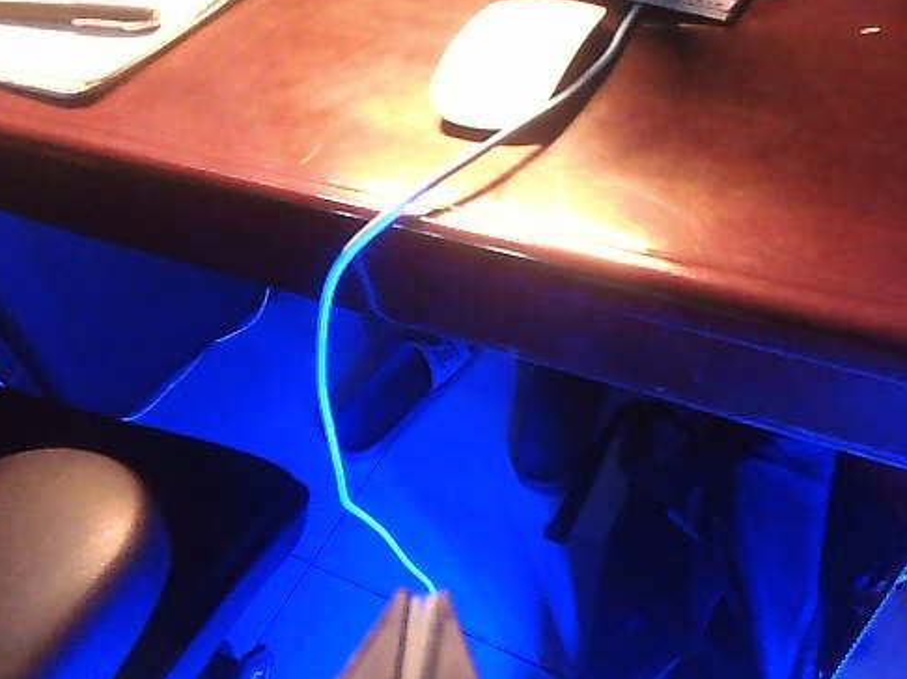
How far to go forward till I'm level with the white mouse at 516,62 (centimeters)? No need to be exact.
32
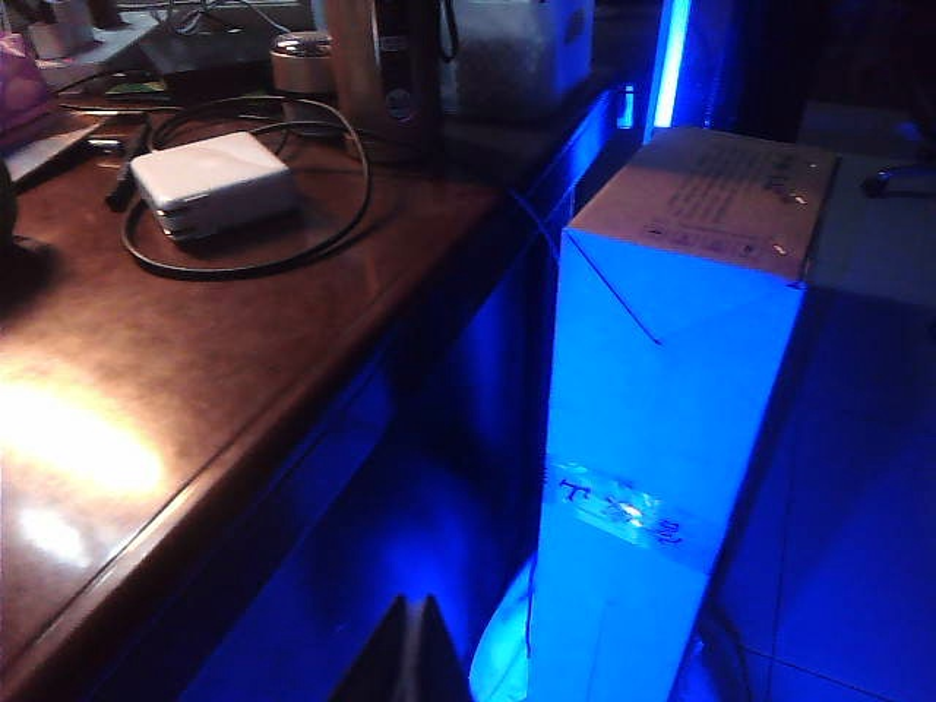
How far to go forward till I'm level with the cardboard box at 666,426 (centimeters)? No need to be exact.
23
